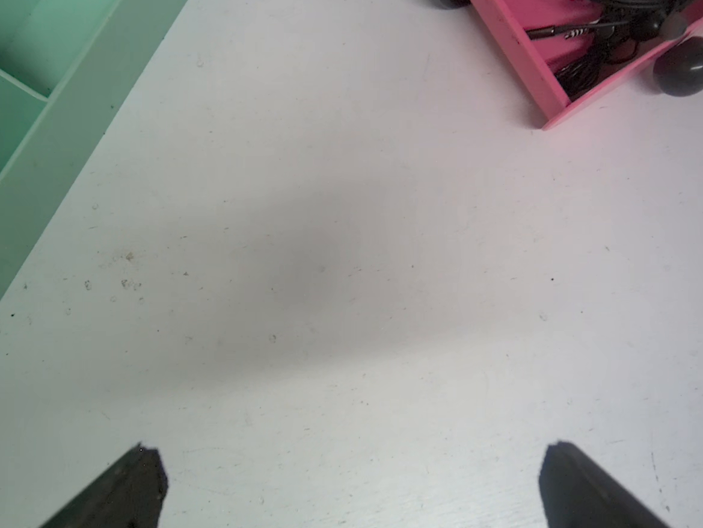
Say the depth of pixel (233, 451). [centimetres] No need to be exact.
22 cm.

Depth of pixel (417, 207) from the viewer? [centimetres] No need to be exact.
24 cm.

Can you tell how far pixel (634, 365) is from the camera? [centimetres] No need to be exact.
23 cm.

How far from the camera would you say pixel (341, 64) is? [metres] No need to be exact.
0.26 m.

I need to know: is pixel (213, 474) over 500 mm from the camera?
No.

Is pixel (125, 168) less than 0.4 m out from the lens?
Yes.

